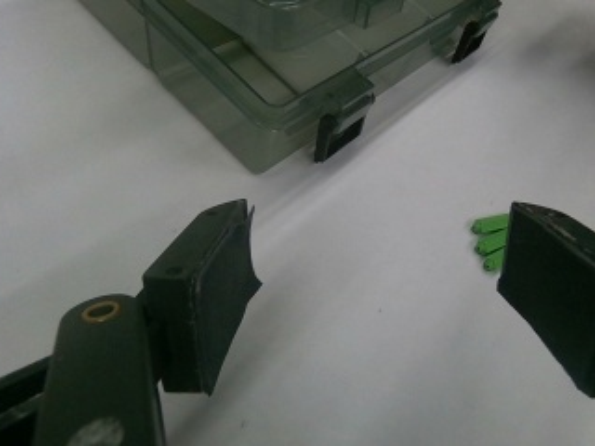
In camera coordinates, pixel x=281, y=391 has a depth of 12.8 centimeters.
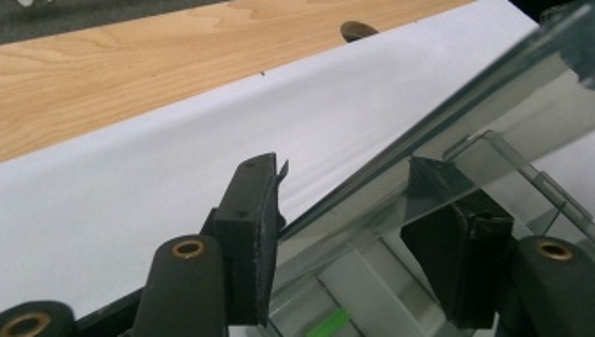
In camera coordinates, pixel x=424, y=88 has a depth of 32.3 centimeters.
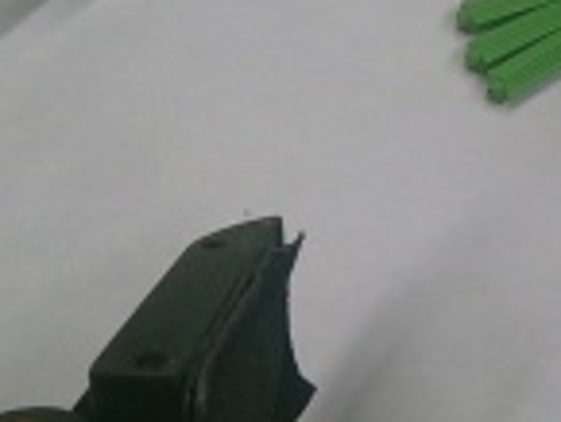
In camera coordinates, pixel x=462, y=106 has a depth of 16.3 centimeters.
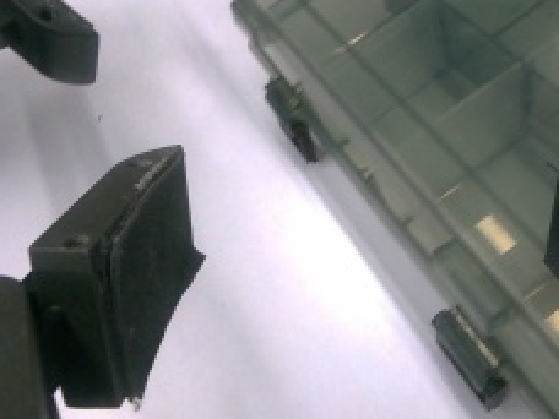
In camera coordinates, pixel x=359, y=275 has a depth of 19.7 centimeters.
